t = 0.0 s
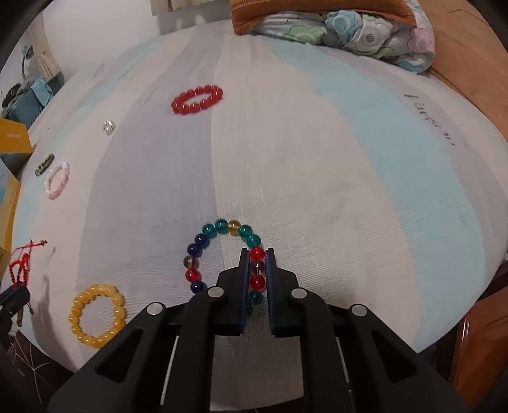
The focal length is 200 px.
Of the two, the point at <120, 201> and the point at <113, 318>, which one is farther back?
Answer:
the point at <120, 201>
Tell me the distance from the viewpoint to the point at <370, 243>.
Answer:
roughly 13.0 centimeters
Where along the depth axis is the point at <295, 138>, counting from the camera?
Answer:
roughly 18.5 centimeters
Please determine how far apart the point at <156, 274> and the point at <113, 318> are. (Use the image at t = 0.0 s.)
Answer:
roughly 5.9 centimeters
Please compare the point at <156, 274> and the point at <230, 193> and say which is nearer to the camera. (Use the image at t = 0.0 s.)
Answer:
the point at <156, 274>
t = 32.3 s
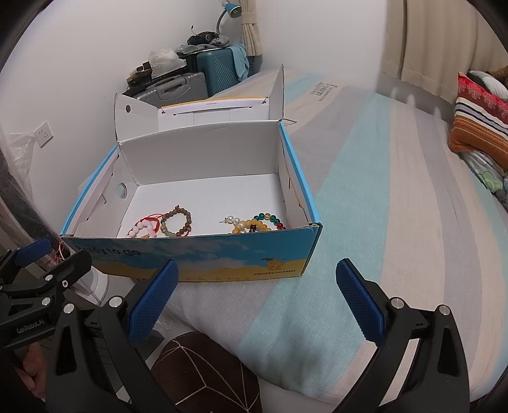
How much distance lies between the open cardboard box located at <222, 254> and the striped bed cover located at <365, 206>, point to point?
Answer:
roughly 28.2 centimeters
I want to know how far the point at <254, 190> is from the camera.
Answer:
roughly 37.6 centimeters
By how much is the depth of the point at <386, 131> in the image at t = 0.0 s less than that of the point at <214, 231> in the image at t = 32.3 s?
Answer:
11.9 centimeters
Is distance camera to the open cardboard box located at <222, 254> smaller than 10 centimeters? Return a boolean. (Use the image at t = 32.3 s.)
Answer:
false
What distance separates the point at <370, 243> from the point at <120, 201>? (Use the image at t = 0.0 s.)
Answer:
roughly 22.1 centimeters
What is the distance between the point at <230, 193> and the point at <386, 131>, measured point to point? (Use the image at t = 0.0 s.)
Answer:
roughly 20.3 centimeters
